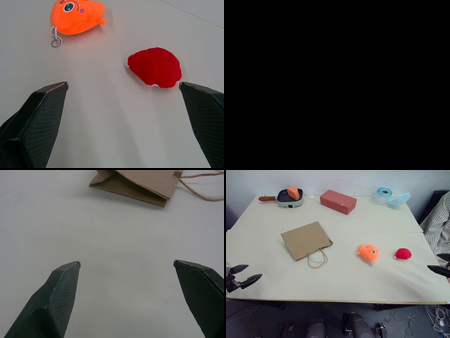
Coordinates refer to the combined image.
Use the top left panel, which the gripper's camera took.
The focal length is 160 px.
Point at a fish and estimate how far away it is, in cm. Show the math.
Pixel: (75, 13)
Edge pixels: (50, 14), (103, 14)
Apparent size = 103 - 50 = 53 px
Real size ~ 8.8 cm
Depth = focal length * real size / apparent size = 160 * 8.8 / 53 = 26.6 cm
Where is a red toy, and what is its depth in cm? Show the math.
Pixel: (155, 66)
Edge pixels: (139, 51), (176, 83)
Apparent size = sqrt((176 - 139)**2 + (83 - 51)**2) = 49 px
Real size ~ 6.9 cm
Depth = focal length * real size / apparent size = 160 * 6.9 / 49 = 22.5 cm
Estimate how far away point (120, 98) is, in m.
0.238
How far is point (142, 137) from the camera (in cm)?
20.6
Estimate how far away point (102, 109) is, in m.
0.226
